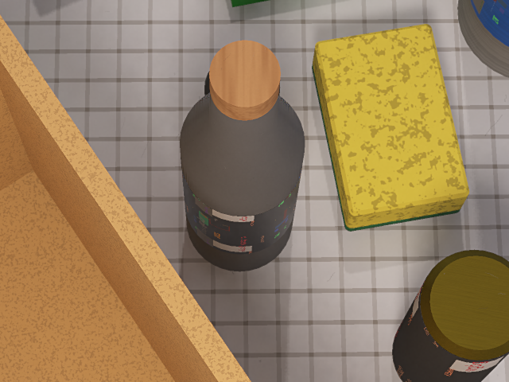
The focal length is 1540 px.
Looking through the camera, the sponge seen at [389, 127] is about 845 mm away.
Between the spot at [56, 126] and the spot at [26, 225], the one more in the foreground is the spot at [56, 126].
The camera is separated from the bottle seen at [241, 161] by 698 mm.
